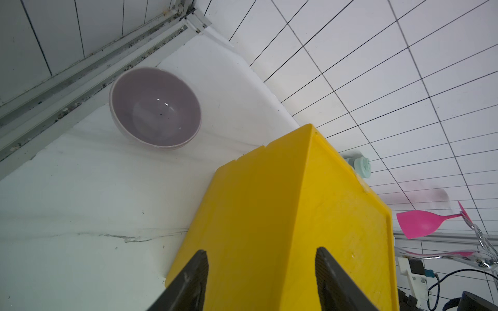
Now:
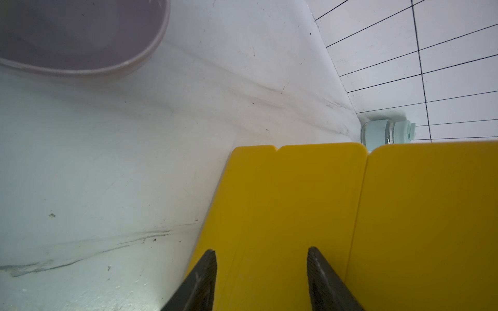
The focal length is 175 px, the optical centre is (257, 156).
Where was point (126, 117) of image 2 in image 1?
[176, 165]
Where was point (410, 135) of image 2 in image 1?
[366, 167]
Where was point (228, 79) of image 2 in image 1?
[227, 142]
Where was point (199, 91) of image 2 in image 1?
[212, 150]
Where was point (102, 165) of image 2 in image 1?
[165, 189]
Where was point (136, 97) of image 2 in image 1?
[181, 155]
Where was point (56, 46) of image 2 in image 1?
[154, 137]
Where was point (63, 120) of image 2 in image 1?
[152, 168]
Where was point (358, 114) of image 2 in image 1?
hidden
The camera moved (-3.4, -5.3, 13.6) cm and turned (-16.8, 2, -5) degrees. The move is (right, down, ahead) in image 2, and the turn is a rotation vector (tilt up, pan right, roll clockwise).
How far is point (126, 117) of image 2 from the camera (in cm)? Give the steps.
Match in image 1: (176, 165)
Lens distortion: small
With the camera's turn undone = (176, 165) rotated by (16.8, -2, 5) degrees = (167, 105)
Parallax in x = 167 − 126 = 41 px
Pixels from centre = 167 − 257 = -90 px
Depth = (focal length × move right − pixels from centre × move ahead) ÷ parallax = (175 × (-3.4) − (-90) × 13.6) ÷ 41 = (-595 − (-1224)) ÷ 41 = 629 ÷ 41 = 15.3 cm
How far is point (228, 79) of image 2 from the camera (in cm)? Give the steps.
Match in image 1: (227, 142)
Lens distortion: small
With the camera's turn undone = (227, 142) rotated by (16.8, -2, 5) degrees = (222, 84)
Parallax in x = 222 − 228 = -6 px, too small to triangulate
Depth ≈ 21.2 cm
